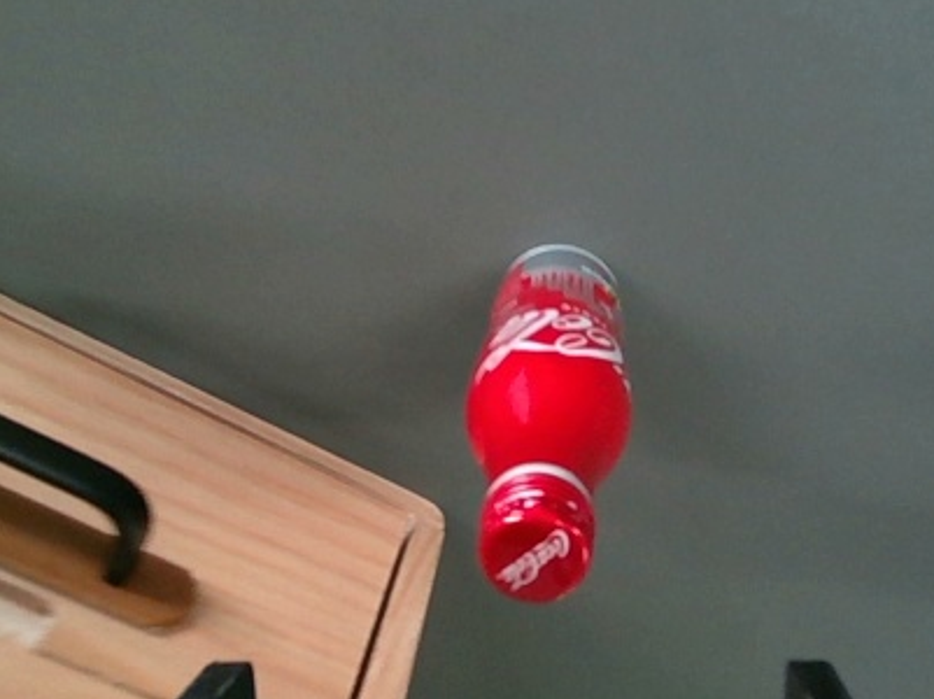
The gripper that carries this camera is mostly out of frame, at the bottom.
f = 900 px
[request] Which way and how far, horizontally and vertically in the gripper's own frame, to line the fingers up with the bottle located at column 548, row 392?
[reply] right 0.4 centimeters, then up 3.3 centimeters
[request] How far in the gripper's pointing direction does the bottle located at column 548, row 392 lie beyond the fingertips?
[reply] approx. 10.9 centimeters
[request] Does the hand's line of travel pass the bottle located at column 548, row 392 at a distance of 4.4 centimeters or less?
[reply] yes
